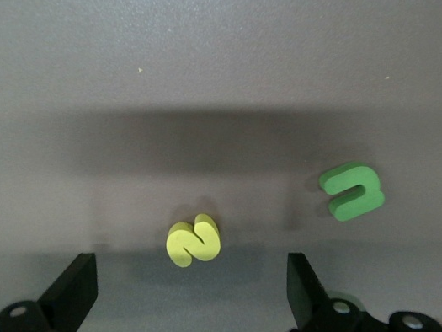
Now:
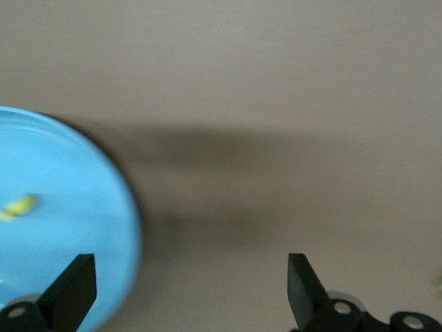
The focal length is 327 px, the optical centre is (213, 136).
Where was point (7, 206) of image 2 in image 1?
out of view
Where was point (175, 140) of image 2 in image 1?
out of view
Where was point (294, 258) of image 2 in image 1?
on the gripper
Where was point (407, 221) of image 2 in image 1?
[220, 65]
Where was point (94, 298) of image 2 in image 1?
on the gripper
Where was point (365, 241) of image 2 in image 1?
[144, 116]
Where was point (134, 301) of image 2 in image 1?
out of view
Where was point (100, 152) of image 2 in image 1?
out of view
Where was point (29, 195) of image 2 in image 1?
out of view
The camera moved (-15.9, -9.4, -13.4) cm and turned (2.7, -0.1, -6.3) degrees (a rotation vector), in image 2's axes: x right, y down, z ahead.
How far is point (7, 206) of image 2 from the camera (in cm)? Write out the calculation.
Match in image 1: out of view, so can't triangulate
Estimated depth ≈ 25.6 cm
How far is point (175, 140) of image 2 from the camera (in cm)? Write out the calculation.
Match in image 1: out of view, so can't triangulate
Estimated depth ≈ 25.5 cm
